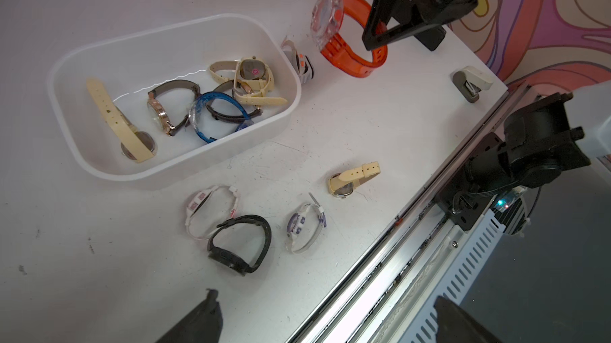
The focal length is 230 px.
[request] Please give the horizontal and the vertical move that line up the jaws with the black watch at (226,86). Answer in metres.
[reply] left 0.136 metres / up 0.061 metres
[request] Where is the white storage box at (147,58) relative to my fingertips, in my own frame? Answer in metres.
[reply] left 0.222 metres / up 0.093 metres / forward 0.258 metres
[request] How far does the TCP still need to travel forward to reach the level of the black watch at (226,86)? Answer in metres.
[reply] roughly 0.275 metres
